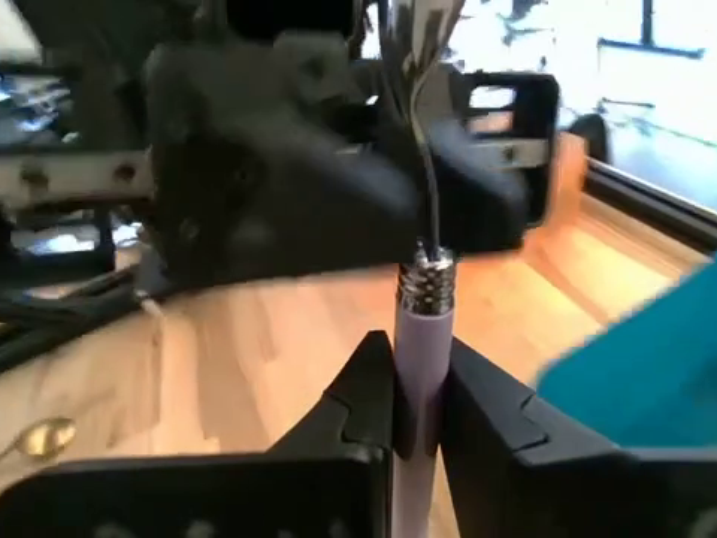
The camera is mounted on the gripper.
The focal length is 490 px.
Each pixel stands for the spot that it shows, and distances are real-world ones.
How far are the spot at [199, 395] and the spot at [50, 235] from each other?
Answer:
About 0.27 meters
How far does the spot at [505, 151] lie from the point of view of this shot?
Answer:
About 0.17 meters
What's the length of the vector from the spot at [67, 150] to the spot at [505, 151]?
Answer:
About 0.13 meters
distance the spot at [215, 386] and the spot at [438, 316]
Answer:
About 0.34 meters
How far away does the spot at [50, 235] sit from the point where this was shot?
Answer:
About 0.14 meters
